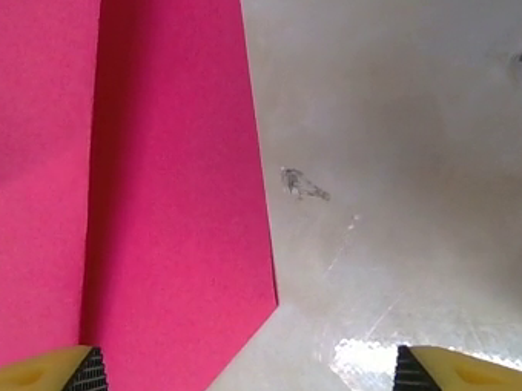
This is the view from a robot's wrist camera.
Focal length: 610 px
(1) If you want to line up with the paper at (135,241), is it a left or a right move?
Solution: left
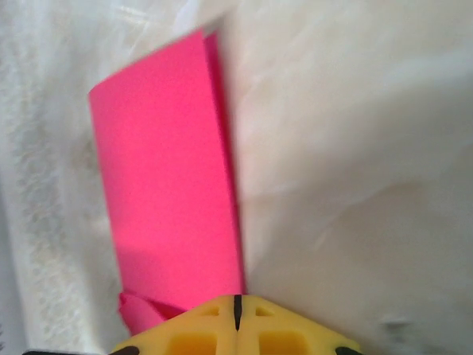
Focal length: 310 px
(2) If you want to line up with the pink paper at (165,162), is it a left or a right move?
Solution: left
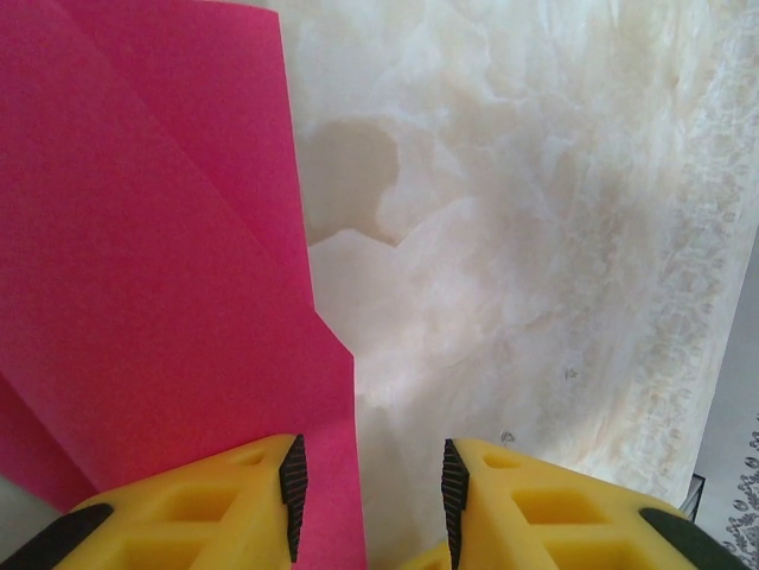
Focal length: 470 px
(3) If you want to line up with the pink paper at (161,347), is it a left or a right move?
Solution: left
